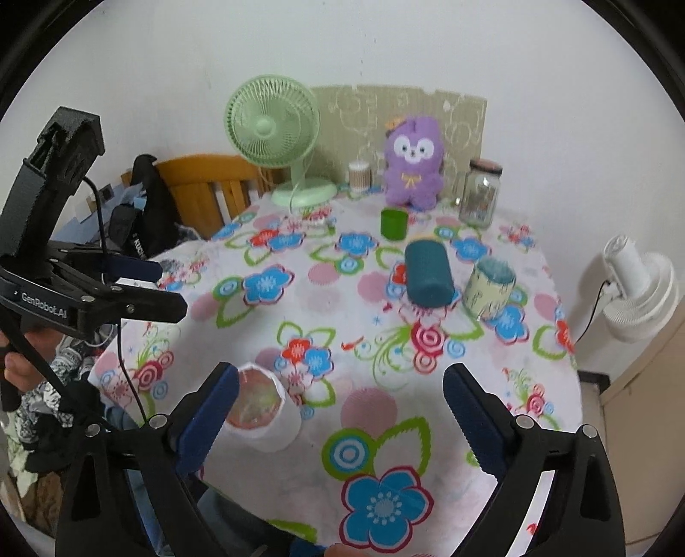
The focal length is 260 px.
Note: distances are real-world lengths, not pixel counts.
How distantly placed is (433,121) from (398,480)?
0.67 meters

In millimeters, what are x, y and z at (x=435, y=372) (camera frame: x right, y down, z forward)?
(110, 93, 281)

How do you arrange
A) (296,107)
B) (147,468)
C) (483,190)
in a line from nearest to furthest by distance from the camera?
(147,468) → (296,107) → (483,190)

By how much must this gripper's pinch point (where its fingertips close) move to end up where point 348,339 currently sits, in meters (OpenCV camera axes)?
(0.009, 0.023, 0.196)

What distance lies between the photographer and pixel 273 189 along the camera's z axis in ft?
2.43

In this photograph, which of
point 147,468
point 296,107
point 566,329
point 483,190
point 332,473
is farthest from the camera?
point 483,190

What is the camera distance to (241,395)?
0.20m

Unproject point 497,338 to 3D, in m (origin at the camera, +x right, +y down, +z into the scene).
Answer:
(0.210, 0.062, 0.306)

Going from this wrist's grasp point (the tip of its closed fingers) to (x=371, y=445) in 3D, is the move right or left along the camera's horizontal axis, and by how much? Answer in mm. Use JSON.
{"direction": "right", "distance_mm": 30}

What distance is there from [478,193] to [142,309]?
0.57 metres

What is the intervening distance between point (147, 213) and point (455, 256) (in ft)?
3.33

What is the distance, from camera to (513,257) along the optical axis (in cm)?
43.2

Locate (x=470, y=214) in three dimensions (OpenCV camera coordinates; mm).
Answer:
(277, -167, 497)

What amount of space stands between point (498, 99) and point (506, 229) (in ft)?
1.05

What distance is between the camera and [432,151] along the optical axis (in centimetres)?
50.1

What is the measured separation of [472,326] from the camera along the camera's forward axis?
1.064ft

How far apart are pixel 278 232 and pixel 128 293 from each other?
0.44 meters

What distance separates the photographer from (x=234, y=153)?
727mm

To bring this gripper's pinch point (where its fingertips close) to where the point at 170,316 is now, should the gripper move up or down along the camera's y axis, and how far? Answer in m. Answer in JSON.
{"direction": "up", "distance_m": 0.022}

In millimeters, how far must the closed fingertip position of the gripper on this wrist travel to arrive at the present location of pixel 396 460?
161

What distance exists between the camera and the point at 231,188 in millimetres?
794

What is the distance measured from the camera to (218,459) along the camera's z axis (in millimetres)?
214

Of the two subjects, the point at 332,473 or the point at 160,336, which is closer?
the point at 332,473

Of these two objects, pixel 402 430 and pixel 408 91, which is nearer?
pixel 402 430

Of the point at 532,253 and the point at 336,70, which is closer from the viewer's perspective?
the point at 532,253

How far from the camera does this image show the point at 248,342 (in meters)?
0.33

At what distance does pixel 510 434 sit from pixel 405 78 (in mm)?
679
